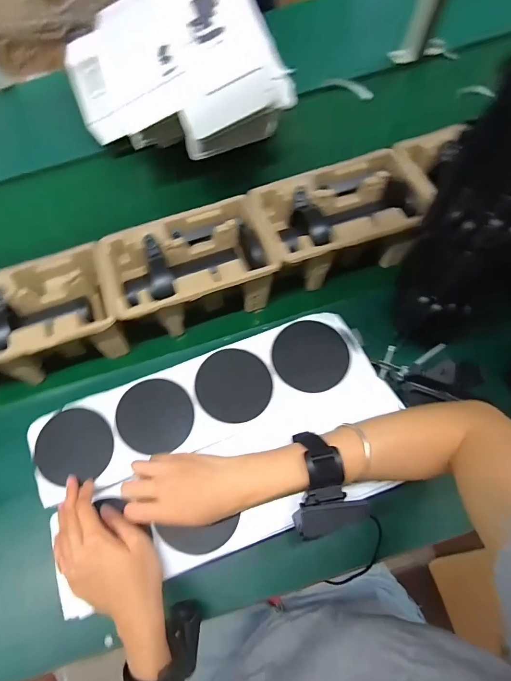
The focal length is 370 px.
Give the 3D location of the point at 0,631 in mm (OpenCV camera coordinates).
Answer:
(-361, 412, 433)

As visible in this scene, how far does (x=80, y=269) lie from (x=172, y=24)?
0.528m

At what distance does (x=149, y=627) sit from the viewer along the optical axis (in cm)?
30.2

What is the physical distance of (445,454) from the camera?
0.344 m

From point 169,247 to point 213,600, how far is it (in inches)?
18.34

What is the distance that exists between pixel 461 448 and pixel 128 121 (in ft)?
2.431

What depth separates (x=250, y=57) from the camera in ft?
2.238

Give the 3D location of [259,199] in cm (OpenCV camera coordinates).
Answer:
(0.0, -20.1, 56.7)

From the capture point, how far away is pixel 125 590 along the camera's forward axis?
0.991ft

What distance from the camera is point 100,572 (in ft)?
0.981

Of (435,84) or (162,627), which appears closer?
(162,627)

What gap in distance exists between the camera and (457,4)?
1.256 meters

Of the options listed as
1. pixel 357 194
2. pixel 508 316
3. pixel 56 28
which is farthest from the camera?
pixel 56 28

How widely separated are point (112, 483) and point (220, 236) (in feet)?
1.188

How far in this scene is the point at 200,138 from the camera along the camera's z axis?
0.663 metres

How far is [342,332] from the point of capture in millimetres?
476

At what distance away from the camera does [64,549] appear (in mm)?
324

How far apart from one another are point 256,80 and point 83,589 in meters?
0.770

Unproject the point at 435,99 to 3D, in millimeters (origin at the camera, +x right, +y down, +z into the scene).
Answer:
(370, -499, 890)

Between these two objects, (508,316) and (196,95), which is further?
(196,95)

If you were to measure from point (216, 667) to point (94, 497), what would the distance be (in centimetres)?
33.9

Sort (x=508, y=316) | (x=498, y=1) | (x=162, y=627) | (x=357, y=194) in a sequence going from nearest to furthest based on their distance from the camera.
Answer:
(x=162, y=627), (x=508, y=316), (x=357, y=194), (x=498, y=1)

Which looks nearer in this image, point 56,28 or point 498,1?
point 498,1
